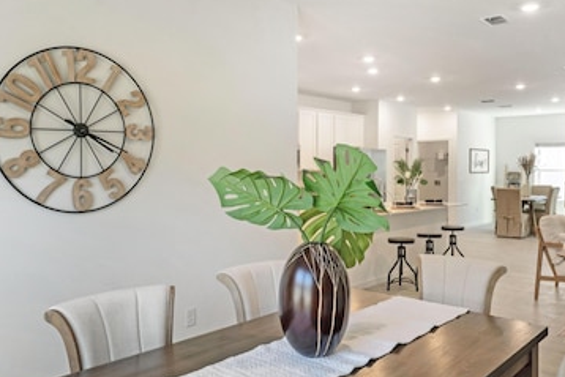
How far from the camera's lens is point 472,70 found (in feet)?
20.7

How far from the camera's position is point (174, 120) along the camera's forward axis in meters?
3.21

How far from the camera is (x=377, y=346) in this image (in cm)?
174

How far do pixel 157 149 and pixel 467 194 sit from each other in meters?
9.61

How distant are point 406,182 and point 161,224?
5.03 metres

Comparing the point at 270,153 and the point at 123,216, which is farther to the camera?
the point at 270,153

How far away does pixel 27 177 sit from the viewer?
2.57 meters

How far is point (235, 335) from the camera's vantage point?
1.93 meters

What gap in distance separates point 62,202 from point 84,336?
1.14 m

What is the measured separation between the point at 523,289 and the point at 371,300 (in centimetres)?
408

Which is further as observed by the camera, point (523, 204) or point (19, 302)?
point (523, 204)

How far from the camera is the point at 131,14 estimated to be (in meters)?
2.96

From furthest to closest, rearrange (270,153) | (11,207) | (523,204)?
(523,204) → (270,153) → (11,207)

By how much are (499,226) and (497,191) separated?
78 centimetres

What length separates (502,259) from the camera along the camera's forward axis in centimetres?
766

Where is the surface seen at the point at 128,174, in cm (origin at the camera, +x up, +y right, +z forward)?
(9, -91, 296)

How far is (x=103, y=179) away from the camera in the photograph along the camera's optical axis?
284 centimetres

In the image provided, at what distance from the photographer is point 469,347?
1.73 meters

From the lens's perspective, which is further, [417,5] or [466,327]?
[417,5]

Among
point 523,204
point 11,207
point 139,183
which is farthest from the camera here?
point 523,204

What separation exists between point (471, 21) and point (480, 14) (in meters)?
0.18

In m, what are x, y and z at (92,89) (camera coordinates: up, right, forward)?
(0.56, -1.07, 2.79)

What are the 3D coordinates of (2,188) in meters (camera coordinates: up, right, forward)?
(0.00, -1.38, 2.49)
